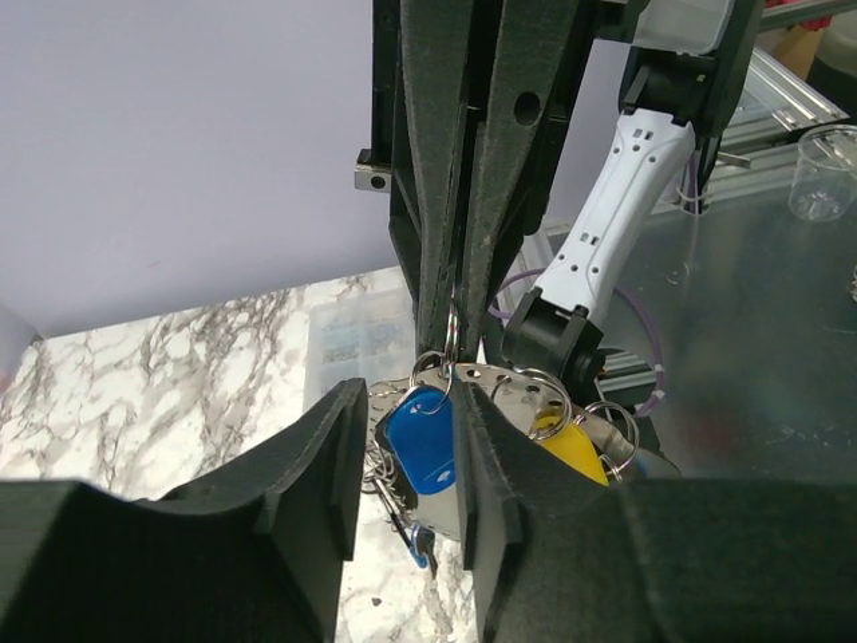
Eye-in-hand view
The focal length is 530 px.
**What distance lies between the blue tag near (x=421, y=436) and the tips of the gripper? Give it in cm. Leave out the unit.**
1.3

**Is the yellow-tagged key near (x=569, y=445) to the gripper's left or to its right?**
right

